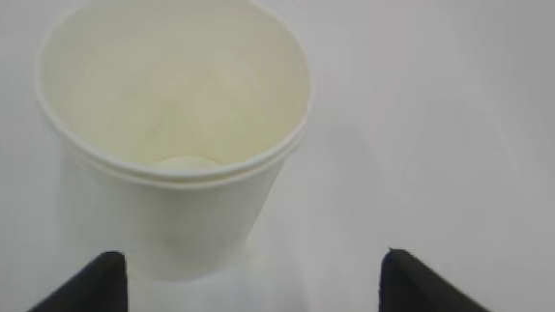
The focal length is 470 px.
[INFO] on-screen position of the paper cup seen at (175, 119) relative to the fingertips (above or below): above
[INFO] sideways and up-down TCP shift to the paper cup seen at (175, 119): left: 3cm / up: 2cm
